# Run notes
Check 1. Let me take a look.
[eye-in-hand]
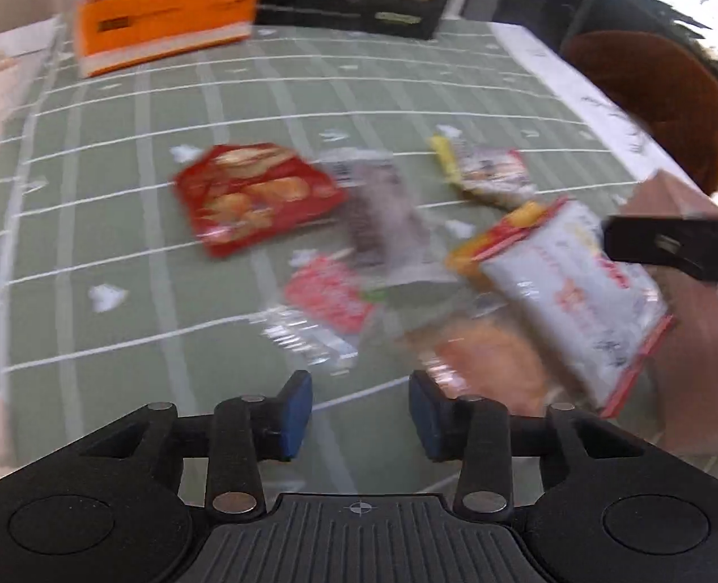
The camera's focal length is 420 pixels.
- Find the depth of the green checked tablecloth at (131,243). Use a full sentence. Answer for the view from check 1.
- The depth of the green checked tablecloth at (131,243) is 192 millimetres.
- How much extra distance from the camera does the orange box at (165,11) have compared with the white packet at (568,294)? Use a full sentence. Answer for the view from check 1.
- The depth gap between the white packet at (568,294) and the farther orange box at (165,11) is 65 millimetres.
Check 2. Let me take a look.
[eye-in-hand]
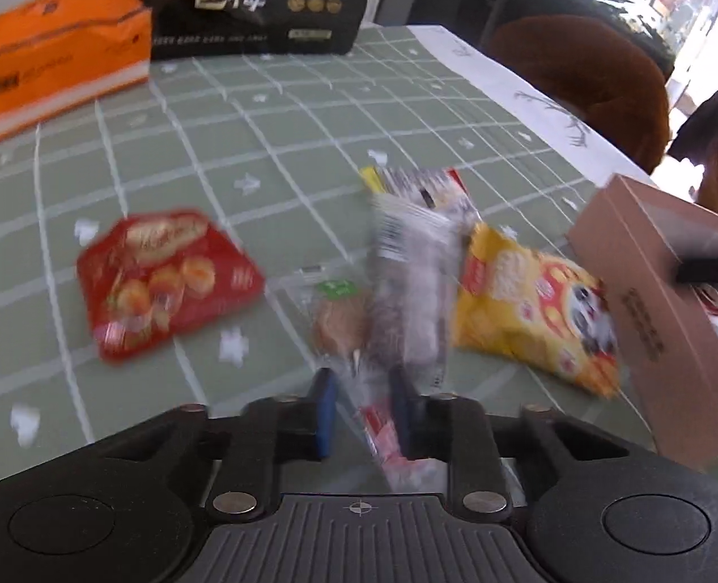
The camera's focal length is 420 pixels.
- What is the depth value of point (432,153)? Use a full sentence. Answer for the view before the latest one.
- Point (432,153) has a depth from the camera of 293 millimetres.
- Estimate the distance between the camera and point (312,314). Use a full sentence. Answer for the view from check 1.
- Point (312,314) sits 196 millimetres from the camera.
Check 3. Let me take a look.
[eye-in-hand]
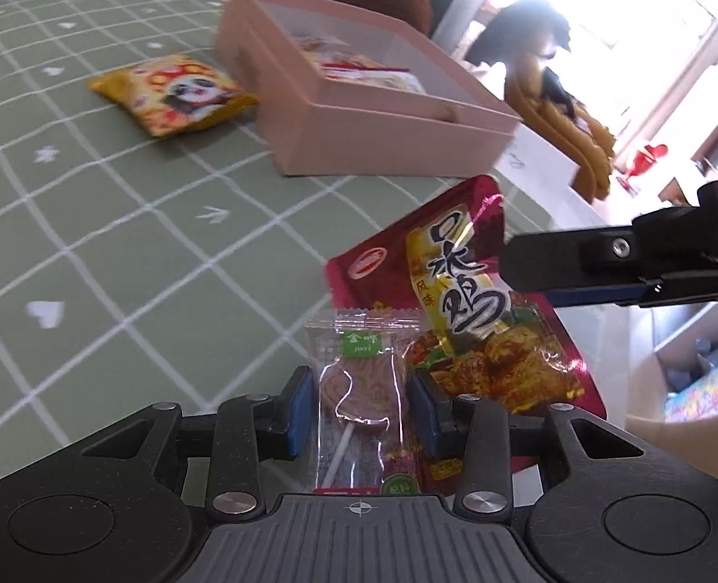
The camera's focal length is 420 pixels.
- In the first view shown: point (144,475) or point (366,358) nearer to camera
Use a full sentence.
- In the comparison between point (144,475) and point (366,358), the closer to the camera is point (144,475).
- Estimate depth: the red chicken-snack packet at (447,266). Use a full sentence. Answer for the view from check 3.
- In camera coordinates, the red chicken-snack packet at (447,266) has a depth of 176 millimetres.
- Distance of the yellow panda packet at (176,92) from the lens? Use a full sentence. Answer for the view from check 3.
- The yellow panda packet at (176,92) is at a depth of 225 millimetres.
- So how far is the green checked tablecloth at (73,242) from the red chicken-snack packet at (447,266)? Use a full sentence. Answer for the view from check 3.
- The actual distance between the green checked tablecloth at (73,242) and the red chicken-snack packet at (447,266) is close to 170 millimetres.
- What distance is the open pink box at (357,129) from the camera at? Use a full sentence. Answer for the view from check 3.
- Along the camera's viewing axis, the open pink box at (357,129) is 248 millimetres out.
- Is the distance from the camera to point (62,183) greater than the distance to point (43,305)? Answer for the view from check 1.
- yes
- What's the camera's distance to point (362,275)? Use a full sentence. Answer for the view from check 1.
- The picture puts point (362,275) at a depth of 214 millimetres.
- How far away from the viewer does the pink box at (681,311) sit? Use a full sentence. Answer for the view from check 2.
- The estimated depth of the pink box at (681,311) from the camera is 196 millimetres.
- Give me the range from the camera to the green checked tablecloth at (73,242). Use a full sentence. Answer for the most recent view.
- The green checked tablecloth at (73,242) lies at roughly 163 millimetres from the camera.
